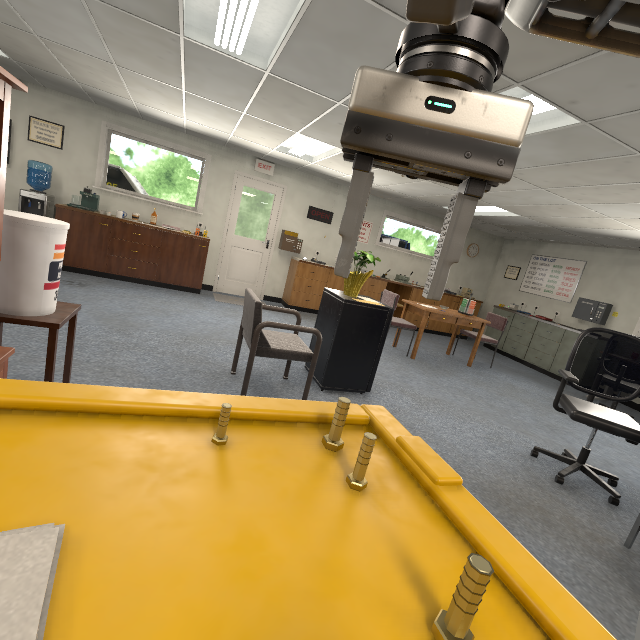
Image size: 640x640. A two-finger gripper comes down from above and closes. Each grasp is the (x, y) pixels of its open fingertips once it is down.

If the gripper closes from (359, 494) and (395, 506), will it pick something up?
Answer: No

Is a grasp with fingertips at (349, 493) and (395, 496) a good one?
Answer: No

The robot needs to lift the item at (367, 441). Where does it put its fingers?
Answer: [[335, 465], [384, 471]]

